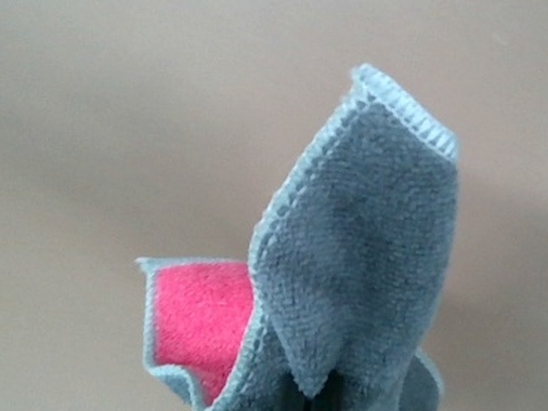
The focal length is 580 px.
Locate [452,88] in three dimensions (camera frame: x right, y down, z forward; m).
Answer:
(0.125, -0.082, 0.390)

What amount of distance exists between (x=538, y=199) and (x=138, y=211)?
0.304 meters

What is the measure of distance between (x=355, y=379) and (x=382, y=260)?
0.034 meters

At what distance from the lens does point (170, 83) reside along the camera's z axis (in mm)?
441

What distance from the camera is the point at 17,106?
0.476m

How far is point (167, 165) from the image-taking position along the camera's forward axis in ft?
1.496

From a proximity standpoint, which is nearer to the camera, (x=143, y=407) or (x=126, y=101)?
(x=126, y=101)

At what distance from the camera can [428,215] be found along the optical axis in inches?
5.35

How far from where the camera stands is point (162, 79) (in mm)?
442

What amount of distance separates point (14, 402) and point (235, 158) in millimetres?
307

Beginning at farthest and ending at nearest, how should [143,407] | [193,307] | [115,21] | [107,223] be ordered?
[143,407] → [107,223] → [115,21] → [193,307]

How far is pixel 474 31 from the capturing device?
1.239 feet

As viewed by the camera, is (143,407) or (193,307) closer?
(193,307)

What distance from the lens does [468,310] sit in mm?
422

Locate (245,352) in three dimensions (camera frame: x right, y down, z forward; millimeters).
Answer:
(-7, 38, 152)

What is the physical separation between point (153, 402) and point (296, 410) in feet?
1.320

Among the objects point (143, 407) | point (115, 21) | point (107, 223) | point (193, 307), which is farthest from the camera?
point (143, 407)

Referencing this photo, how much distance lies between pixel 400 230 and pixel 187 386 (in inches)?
3.42

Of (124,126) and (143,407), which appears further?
(143,407)

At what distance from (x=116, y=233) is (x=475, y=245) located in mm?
282

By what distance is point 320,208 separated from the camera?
138mm

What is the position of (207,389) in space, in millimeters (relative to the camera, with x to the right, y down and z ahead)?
(-20, 55, 177)

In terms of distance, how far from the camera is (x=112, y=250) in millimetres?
484
